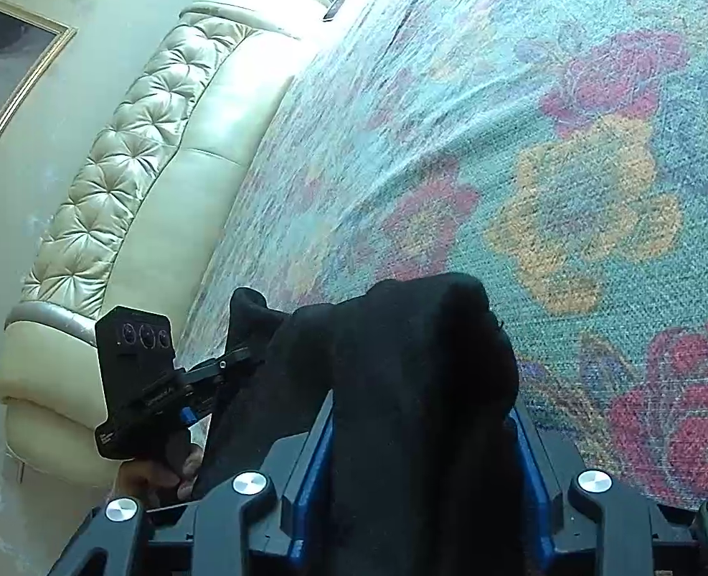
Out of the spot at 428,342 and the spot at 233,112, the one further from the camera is the spot at 233,112.
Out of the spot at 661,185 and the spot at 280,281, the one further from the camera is the spot at 280,281.
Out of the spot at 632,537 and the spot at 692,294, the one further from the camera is the spot at 692,294.
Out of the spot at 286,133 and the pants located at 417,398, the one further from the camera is the spot at 286,133.
